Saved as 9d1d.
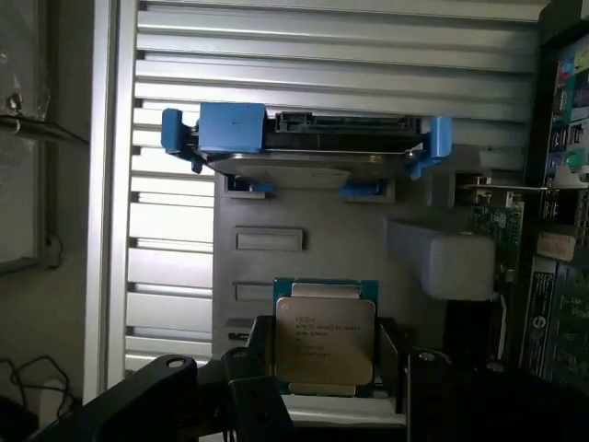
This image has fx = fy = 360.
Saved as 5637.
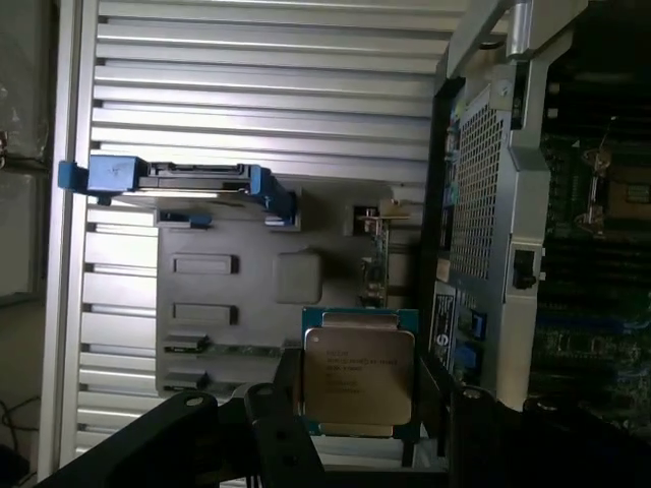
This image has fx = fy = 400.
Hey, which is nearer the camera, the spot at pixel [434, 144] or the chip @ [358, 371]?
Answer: chip @ [358, 371]
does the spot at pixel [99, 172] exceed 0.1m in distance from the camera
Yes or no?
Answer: yes
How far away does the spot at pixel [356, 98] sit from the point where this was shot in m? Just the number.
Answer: 0.370
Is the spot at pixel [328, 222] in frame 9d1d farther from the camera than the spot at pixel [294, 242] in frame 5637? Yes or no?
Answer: no
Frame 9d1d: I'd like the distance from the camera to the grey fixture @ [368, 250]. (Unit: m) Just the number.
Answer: 0.299
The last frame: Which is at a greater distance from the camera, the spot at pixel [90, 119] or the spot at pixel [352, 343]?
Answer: spot at pixel [90, 119]
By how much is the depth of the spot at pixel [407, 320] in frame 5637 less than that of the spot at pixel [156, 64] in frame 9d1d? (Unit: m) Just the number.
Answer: 0.158
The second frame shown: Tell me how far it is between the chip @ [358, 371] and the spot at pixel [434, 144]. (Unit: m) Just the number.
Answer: 0.261
